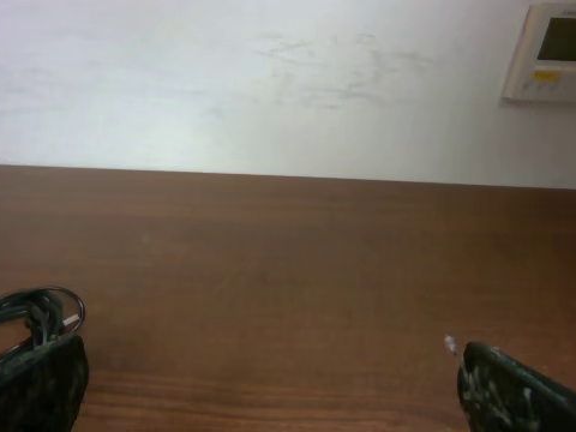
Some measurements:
In this picture, how far from the camera is the spot at (305, 45)?

21 in

Of the spot at (467, 396) and the spot at (496, 286), which one is farther from the camera?

the spot at (496, 286)

What depth would a depth sensor at the camera report for the spot at (369, 201)?

22 in

What is the distance between the spot at (467, 396) and the spot at (496, 286), measured point to point?

14 in

What's the distance to the spot at (448, 289) from the camera position?

16 in

Looking at this photo, what's the depth of the spot at (532, 190)?

26 in

Give the 3D distance separating the spot at (448, 289) and the spot at (369, 201).

8 in

How far would I have to move to get from the spot at (305, 45) to the spot at (389, 132) in a straight line?

7 in

